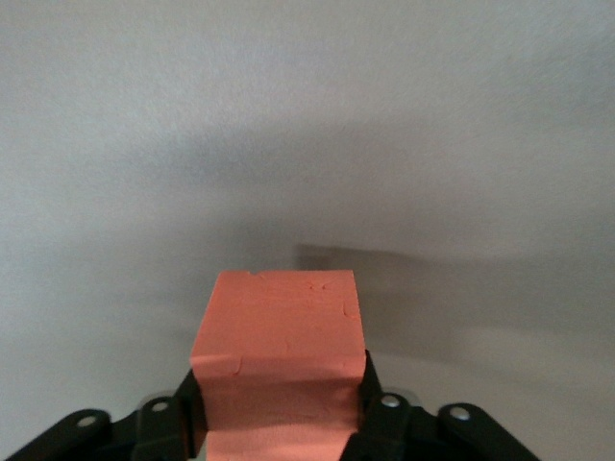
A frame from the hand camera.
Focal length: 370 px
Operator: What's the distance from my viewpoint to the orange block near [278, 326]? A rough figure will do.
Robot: 0.15 m
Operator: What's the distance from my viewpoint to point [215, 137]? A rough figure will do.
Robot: 0.20 m
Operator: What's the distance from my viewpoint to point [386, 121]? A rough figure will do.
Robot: 0.18 m
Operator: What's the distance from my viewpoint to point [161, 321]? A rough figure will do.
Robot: 0.26 m
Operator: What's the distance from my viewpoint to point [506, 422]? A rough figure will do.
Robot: 0.22 m
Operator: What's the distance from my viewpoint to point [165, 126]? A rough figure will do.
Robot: 0.21 m
